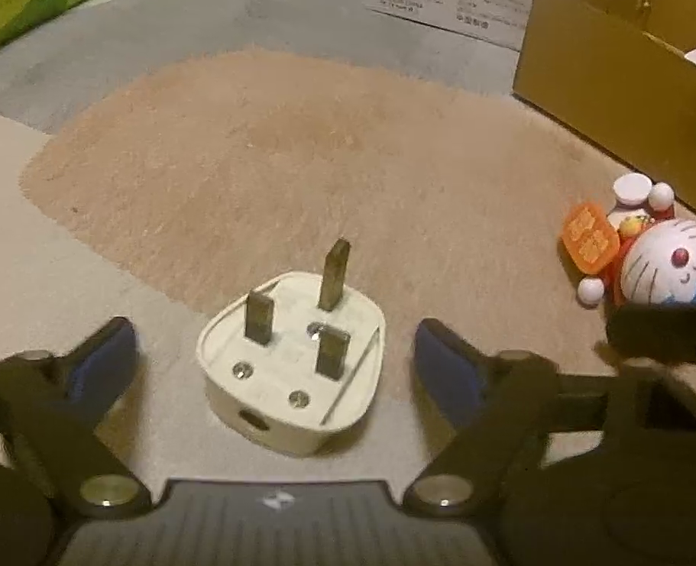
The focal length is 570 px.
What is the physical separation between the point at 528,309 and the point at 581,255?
0.096 ft

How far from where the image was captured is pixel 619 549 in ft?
0.174

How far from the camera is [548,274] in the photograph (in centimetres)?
20.7

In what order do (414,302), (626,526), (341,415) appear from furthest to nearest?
(414,302) → (341,415) → (626,526)

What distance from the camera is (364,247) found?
0.207m

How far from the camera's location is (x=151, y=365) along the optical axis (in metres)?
0.165

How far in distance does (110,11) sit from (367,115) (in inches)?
8.29

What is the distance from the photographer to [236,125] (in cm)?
25.2

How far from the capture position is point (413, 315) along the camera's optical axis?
0.189 meters

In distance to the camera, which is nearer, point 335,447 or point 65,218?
point 335,447

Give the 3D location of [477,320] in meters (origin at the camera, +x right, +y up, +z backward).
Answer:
(0.044, -0.013, -0.190)

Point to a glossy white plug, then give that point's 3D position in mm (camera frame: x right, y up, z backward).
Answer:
[293, 367], at (-14, -23, -149)

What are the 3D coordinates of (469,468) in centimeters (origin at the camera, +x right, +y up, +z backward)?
(1.6, -2.5, -7.2)

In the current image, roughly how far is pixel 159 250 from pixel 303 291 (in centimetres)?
6.4

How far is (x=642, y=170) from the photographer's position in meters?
0.253

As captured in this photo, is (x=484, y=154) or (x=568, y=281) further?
(x=484, y=154)

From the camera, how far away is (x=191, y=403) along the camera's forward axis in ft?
0.520

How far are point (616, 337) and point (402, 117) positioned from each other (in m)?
0.151
